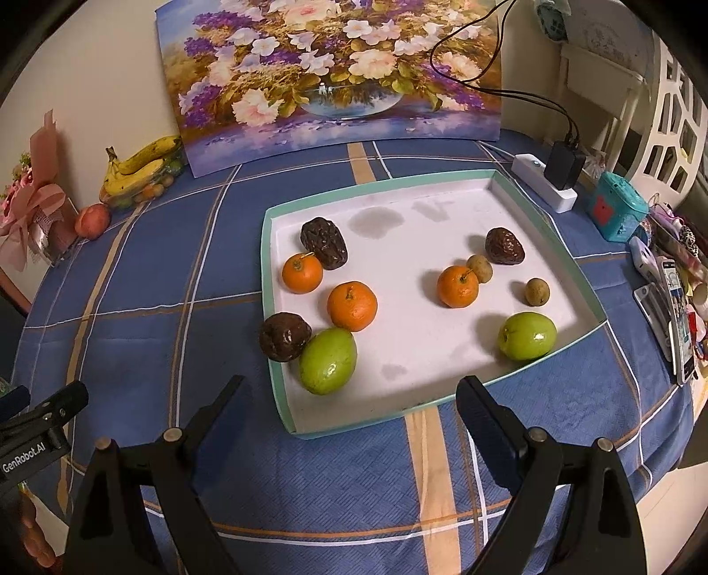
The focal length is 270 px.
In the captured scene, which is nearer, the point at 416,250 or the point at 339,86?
the point at 416,250

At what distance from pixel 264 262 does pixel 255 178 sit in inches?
8.64

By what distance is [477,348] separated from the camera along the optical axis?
0.204 m

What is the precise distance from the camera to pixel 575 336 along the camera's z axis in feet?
0.645

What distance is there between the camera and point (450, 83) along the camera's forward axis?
33.0cm

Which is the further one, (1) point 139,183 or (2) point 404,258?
(1) point 139,183

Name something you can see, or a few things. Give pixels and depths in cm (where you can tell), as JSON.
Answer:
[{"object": "flower painting", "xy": [332, 71], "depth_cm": 31.5}, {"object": "teal box", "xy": [617, 212]}]

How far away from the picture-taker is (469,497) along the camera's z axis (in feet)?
0.471

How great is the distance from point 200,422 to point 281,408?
0.098 m

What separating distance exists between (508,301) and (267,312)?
0.213 meters

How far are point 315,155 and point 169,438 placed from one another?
17.28 inches

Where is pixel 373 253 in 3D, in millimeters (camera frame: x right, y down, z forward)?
(20, -50, 264)

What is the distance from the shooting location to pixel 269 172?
1.235 ft

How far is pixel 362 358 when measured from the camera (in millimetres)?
209

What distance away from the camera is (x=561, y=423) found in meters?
0.160

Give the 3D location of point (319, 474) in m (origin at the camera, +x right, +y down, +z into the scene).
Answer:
(-0.024, 0.121, 0.165)

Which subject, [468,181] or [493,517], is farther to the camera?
[468,181]

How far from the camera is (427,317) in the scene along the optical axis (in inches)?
8.77
